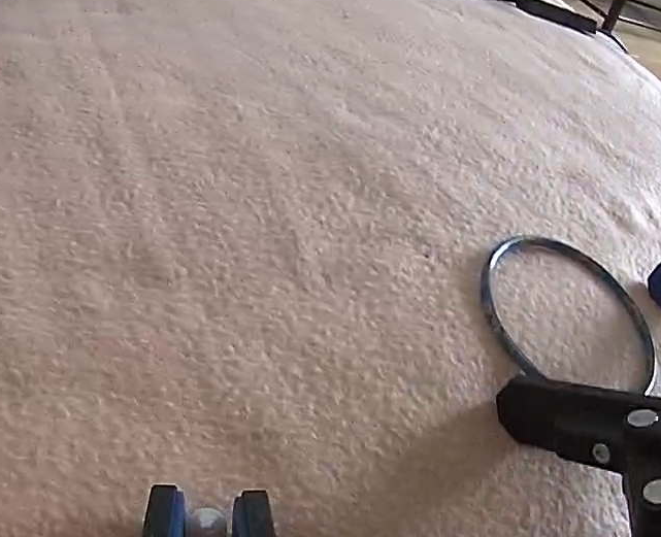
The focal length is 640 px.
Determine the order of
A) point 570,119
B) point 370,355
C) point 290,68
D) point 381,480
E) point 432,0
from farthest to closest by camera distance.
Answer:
point 432,0 → point 570,119 → point 290,68 → point 370,355 → point 381,480

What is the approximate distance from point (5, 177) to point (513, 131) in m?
0.211

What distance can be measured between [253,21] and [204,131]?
0.351 feet

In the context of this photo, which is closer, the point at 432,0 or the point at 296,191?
the point at 296,191

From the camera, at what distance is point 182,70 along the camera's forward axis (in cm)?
24.6

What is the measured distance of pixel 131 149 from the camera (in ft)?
0.659

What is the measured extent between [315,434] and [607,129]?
10.21 inches

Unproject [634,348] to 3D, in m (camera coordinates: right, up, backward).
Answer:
(0.105, -0.024, -0.199)

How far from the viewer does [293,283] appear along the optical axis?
17.6 centimetres

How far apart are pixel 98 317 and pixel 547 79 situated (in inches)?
11.43

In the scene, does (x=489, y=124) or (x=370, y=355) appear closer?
(x=370, y=355)

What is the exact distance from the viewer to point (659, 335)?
8.25 inches

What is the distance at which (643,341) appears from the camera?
204 millimetres

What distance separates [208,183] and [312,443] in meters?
0.093

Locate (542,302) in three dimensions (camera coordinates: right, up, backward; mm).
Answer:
(70, -9, -200)

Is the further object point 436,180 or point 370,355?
point 436,180

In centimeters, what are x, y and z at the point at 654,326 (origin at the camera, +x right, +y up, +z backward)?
(12.0, -1.7, -21.2)

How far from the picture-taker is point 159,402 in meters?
0.138

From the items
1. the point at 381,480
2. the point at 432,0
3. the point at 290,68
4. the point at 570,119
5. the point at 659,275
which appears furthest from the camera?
the point at 432,0

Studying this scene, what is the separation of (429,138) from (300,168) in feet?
0.211

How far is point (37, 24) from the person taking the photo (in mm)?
255

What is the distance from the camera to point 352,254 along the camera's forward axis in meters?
0.191

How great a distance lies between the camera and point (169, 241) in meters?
0.175
